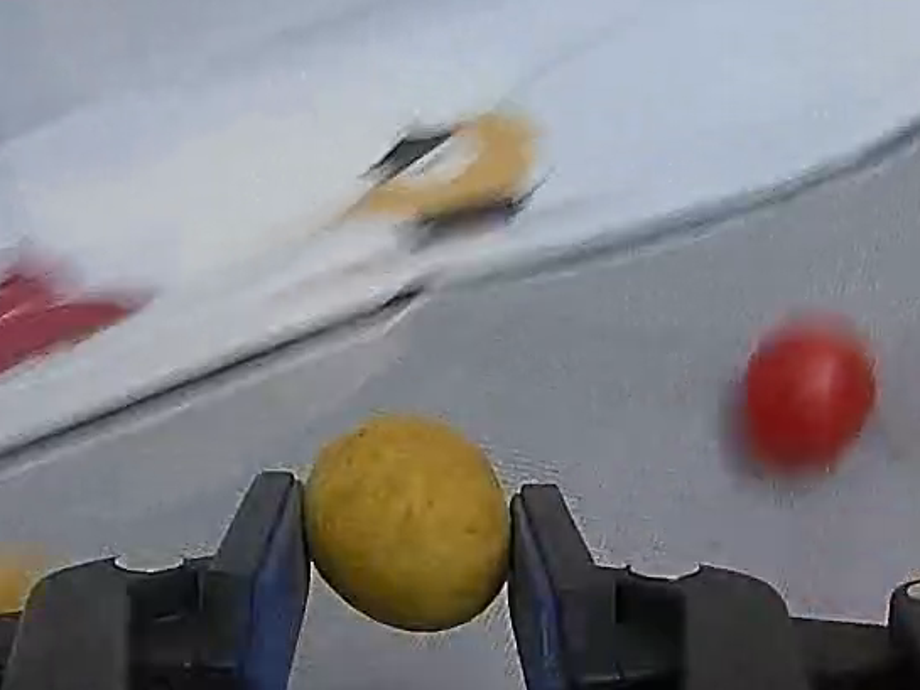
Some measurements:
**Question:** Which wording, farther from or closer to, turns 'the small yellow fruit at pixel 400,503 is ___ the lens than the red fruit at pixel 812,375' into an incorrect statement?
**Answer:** farther from

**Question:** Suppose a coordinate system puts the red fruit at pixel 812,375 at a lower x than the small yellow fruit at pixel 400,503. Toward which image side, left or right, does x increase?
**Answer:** left

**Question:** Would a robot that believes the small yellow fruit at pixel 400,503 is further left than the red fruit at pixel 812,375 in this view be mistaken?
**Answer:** no

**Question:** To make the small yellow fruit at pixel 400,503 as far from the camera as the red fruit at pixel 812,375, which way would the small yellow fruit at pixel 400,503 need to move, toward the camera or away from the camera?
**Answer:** away from the camera

